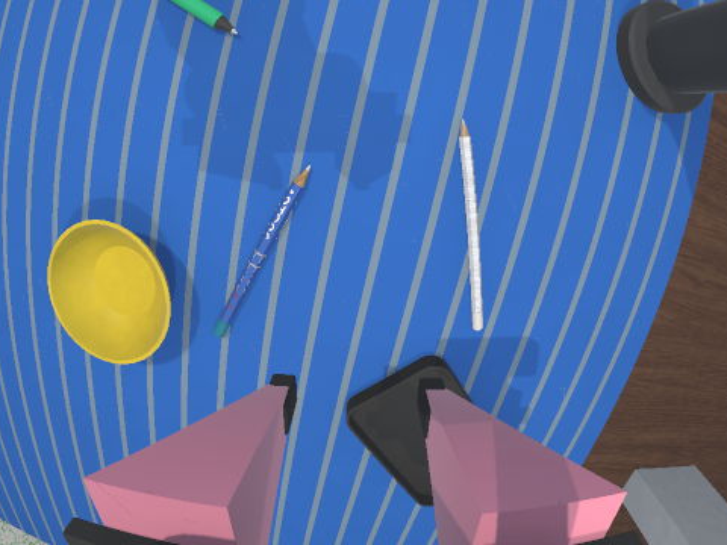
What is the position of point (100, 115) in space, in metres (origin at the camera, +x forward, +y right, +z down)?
(0.253, -0.192, -0.115)

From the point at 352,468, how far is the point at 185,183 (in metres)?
0.270

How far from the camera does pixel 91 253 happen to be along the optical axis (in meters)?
0.275

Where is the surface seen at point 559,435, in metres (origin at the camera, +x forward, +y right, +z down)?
(0.340, 0.180, 0.149)

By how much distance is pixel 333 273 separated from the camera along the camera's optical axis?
291mm

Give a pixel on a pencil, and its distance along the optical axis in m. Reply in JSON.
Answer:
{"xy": [471, 226], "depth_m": 0.275}

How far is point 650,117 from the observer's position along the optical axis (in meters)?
0.258

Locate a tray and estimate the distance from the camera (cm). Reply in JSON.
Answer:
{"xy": [400, 423], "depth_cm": 32.6}

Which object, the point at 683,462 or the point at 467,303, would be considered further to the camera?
the point at 683,462

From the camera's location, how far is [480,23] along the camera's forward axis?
0.241 m

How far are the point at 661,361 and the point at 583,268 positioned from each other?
5.205ft

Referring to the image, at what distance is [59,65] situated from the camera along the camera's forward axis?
23.8 cm

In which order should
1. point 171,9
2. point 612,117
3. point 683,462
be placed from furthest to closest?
point 683,462, point 612,117, point 171,9

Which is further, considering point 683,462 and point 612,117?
point 683,462

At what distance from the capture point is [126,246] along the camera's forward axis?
27.7 cm

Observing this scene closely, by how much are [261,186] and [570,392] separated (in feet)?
0.984

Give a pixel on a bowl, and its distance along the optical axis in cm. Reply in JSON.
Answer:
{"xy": [109, 291], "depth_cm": 28.8}

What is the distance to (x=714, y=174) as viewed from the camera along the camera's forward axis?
1.192 meters

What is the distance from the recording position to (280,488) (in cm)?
35.1

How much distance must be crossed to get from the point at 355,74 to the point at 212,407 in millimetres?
278
